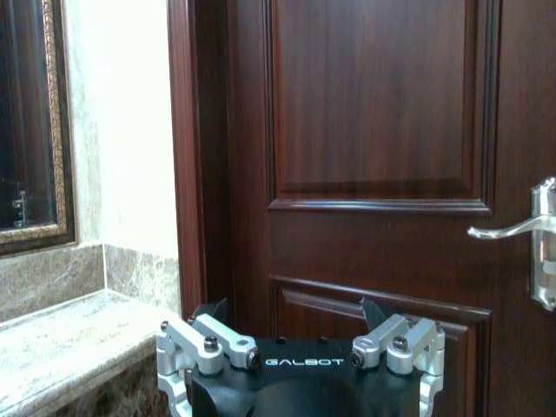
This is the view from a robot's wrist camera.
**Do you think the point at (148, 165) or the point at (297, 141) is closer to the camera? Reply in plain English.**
The point at (297, 141) is nearer the lens.

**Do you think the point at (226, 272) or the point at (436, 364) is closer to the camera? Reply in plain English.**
The point at (436, 364) is nearer the lens.

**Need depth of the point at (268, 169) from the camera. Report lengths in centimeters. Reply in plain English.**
69.0 cm from the camera.

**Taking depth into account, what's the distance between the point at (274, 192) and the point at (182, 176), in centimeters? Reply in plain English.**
About 22.4 cm, straight-line.

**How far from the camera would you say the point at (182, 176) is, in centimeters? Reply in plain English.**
Roughly 67.6 cm from the viewpoint.

